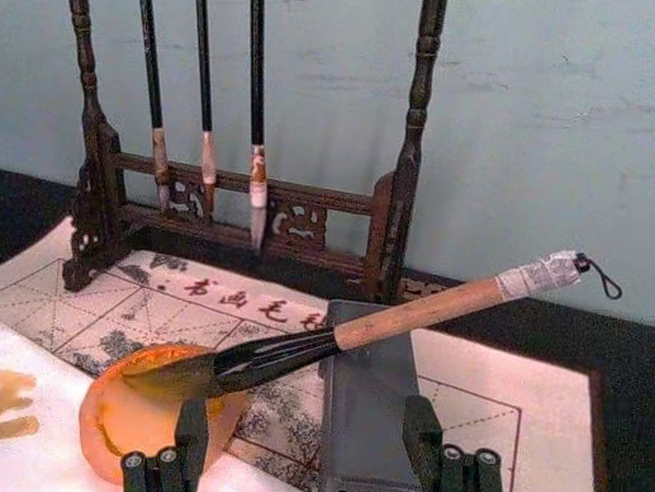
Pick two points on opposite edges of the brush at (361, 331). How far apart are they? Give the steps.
Real size ≈ 23.8 cm
Endpoints: (141, 391), (586, 270)
Apparent size = √((586 − 141)² + (391 − 270)²) = 461 px
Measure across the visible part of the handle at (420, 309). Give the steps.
Real size ≈ 11.0 cm
Endpoints: (335, 335), (576, 264)
Apparent size = √((576 − 335)² + (335 − 264)²) = 251 px
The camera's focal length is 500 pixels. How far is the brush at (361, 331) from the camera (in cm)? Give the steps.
Depth = focal length × real size / apparent size = 500 × 23.8 / 461 = 25.8 cm
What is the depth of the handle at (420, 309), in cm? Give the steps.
Depth = focal length × real size / apparent size = 500 × 11.0 / 251 = 21.9 cm
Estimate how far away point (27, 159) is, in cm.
66.3
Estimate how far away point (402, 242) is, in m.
0.329
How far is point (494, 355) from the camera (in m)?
0.354
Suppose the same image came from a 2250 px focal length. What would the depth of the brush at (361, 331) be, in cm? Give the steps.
Depth = focal length × real size / apparent size = 2250 × 23.8 / 461 = 116.2 cm
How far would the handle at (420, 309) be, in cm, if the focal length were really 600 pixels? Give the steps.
Depth = focal length × real size / apparent size = 600 × 11.0 / 251 = 26.3 cm
